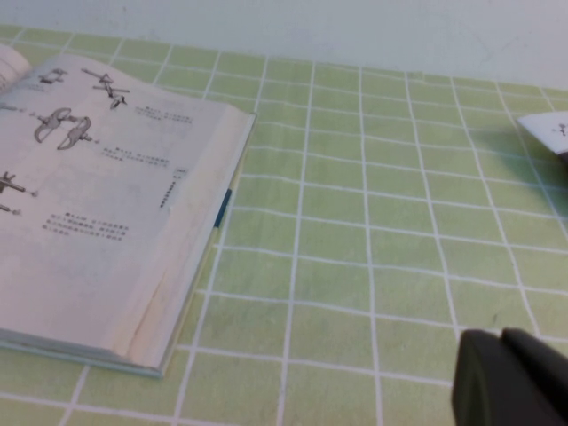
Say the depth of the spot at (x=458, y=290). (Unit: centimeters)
Roughly 34.6 cm.
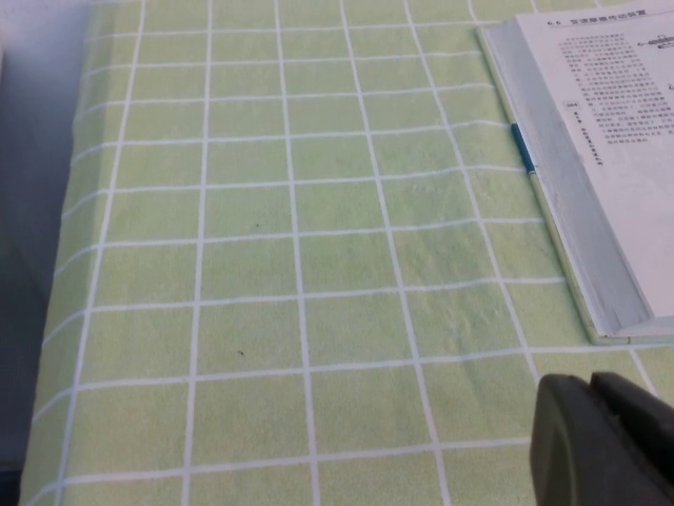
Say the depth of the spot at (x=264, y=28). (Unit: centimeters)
Roughly 44.3 cm.
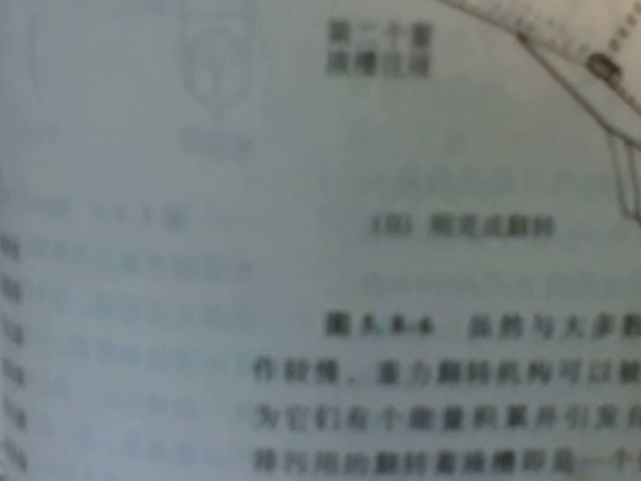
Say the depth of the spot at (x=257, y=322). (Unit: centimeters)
Roughly 12.4 cm.
